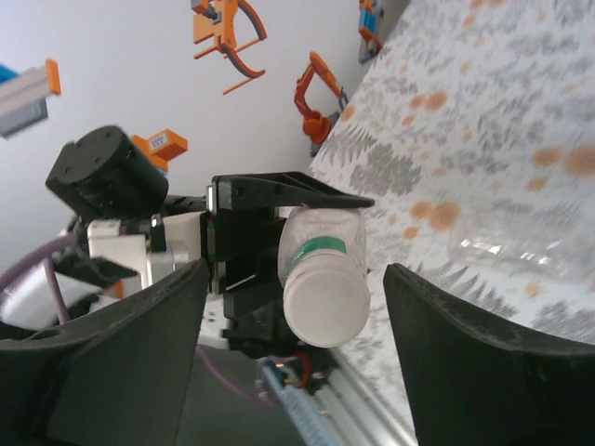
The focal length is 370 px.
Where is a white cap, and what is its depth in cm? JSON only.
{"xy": [327, 293], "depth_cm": 16.3}
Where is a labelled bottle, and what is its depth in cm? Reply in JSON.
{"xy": [323, 267], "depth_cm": 16.4}
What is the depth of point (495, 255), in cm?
44.8
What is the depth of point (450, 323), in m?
0.084
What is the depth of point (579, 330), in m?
0.361
